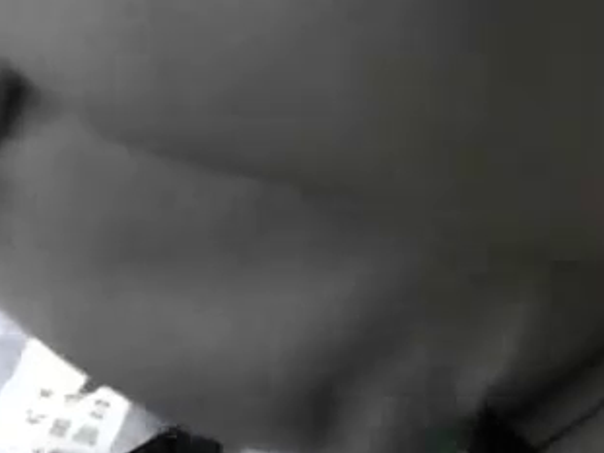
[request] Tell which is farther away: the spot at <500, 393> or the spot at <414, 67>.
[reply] spot at <500, 393>
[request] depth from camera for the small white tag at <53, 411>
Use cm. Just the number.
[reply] 11.5
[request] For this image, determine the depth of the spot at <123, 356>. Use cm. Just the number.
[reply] 11.0
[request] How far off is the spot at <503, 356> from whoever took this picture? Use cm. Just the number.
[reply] 11.4
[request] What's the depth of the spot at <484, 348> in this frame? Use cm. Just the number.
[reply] 11.3
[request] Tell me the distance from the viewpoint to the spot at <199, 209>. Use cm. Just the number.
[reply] 10.1
